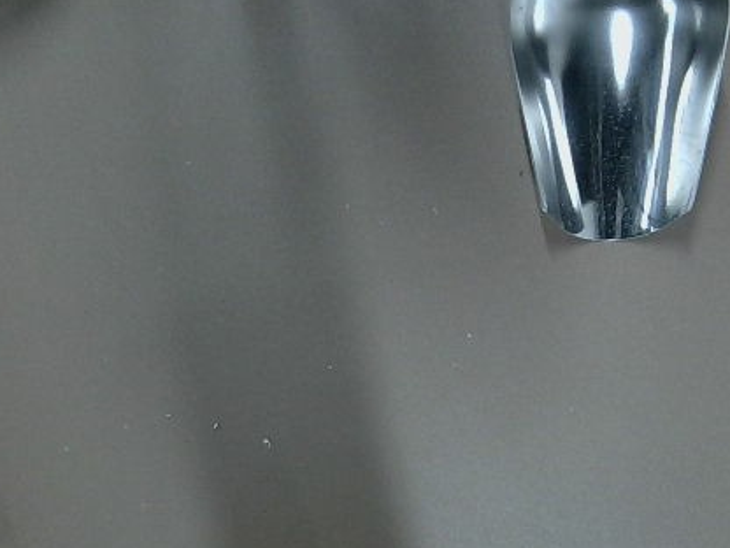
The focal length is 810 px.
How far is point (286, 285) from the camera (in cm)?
40.3
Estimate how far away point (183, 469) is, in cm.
40.6
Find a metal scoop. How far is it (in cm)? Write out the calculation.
Position in the image: (620, 74)
Endpoints: (513, 61), (723, 61)
Size in the image = 723 - 513 = 210 px
Actual size ≈ 9.3 cm
Distance = focal length × actual size / size in the image = 810 × 9.3 / 210 = 35.9 cm
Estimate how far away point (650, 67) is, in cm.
36.4
